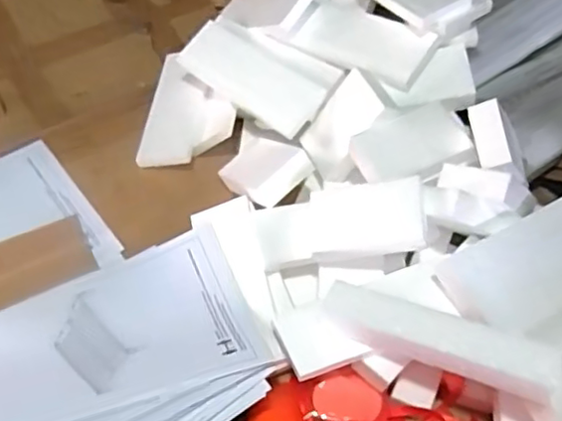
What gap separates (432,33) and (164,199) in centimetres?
36.5

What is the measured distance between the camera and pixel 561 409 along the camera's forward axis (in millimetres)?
550

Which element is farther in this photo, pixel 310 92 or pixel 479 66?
pixel 479 66

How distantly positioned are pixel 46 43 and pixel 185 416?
685mm

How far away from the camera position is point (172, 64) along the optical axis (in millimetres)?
885

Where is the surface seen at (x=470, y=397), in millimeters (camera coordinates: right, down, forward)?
(186, 185, 638)

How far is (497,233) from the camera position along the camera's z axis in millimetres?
643

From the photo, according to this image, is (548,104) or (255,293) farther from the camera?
(548,104)

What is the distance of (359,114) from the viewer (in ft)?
2.411

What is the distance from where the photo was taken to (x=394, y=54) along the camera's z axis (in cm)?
75.6

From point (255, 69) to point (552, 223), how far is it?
39.3cm

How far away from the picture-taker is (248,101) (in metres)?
0.823

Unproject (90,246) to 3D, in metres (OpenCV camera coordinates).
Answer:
(-0.218, 0.041, 0.717)

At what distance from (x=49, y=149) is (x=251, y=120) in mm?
265

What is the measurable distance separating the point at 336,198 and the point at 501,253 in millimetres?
167

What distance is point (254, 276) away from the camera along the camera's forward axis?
67.5 centimetres

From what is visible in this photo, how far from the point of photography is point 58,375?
1.918 feet

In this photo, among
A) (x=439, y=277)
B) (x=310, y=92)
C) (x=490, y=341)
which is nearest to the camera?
(x=490, y=341)

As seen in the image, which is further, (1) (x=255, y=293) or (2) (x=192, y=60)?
(2) (x=192, y=60)

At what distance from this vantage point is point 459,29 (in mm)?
767

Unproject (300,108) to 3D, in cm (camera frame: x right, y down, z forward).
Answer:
(2.2, -12.0, 78.1)

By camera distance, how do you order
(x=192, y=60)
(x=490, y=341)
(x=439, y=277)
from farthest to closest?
(x=192, y=60)
(x=439, y=277)
(x=490, y=341)

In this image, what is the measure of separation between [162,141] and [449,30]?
36.4 cm
